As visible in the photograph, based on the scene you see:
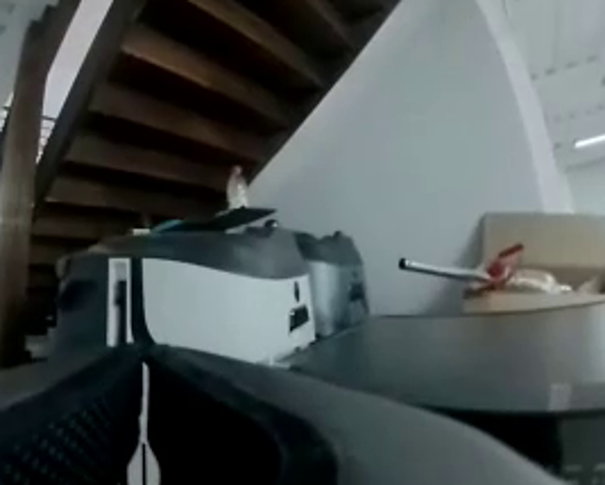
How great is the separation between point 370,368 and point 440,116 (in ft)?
5.233

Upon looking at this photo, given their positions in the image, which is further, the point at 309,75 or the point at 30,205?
the point at 309,75

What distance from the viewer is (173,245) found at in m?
0.735

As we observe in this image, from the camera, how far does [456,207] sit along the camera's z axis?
1737 millimetres

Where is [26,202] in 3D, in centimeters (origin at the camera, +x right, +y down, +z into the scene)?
(-124.5, -14.5, 121.7)

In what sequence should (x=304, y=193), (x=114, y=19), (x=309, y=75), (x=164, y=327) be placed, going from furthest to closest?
(x=304, y=193), (x=309, y=75), (x=114, y=19), (x=164, y=327)

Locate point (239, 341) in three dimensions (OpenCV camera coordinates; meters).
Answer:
(-0.120, 0.203, 0.706)

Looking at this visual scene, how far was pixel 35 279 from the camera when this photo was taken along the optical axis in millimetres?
1609

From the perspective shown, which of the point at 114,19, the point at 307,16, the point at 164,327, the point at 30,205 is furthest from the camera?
the point at 307,16

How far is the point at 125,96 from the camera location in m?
1.211

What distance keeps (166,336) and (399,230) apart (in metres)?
1.406

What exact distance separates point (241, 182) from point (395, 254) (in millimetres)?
1041

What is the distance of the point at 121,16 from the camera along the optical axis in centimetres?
90.5

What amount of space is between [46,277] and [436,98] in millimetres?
2376

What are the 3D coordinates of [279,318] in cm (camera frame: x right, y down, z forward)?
(-4.6, 16.9, 79.5)

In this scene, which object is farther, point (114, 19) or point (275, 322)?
point (114, 19)

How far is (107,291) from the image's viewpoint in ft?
2.448

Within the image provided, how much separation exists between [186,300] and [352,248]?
3.340 feet

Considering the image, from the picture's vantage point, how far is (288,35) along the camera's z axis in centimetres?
159.0

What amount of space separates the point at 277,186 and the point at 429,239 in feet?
2.913

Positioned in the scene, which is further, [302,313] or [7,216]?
[7,216]

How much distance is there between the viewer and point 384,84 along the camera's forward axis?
1.832 meters

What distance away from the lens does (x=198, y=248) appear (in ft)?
2.400
